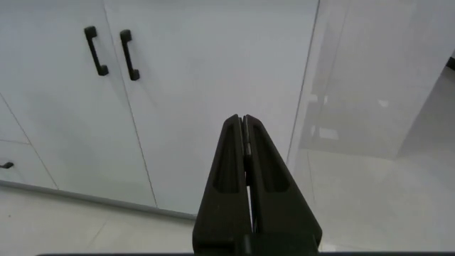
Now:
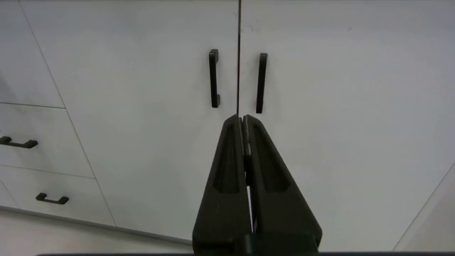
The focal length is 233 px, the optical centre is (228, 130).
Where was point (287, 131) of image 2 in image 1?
[163, 97]
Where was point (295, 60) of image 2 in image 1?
[151, 34]
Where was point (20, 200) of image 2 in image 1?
out of view
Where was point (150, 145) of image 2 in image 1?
[65, 111]
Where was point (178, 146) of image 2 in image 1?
[86, 112]
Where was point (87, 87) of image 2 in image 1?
[3, 59]
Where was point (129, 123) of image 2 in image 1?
[44, 92]
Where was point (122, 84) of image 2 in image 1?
[30, 57]
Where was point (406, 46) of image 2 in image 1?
[227, 21]
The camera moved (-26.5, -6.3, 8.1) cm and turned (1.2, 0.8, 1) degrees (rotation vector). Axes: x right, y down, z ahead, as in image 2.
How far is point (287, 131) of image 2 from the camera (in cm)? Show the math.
Match in image 1: (163, 97)
Lens distortion: small
With the camera's turn undone = (163, 97) rotated by (-1.2, -0.8, -1) degrees = (159, 103)
Shift in x = 159 - 287 = -128 px
Pixels from centre = 159 - 228 = -69 px
Depth = (focal length · move right - pixels from centre · move ahead) / shift = (233 · (-26.5) - (-69) · 8.1) / (-128) = (-6174.5 - (-558.9)) / (-128) = -5615.6 / (-128) = 43.9 cm
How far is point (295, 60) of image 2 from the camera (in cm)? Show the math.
Match in image 1: (151, 34)
Lens distortion: small
With the camera's turn undone = (151, 34) rotated by (-1.2, -0.8, -1) degrees = (146, 41)
Shift in x = 146 - 295 = -149 px
Pixels from centre = 146 - 228 = -82 px
Depth = (focal length · move right - pixels from centre · move ahead) / shift = (233 · (-26.5) - (-82) · 8.1) / (-149) = (-6174.5 - (-664.2)) / (-149) = -5510.3 / (-149) = 37.0 cm
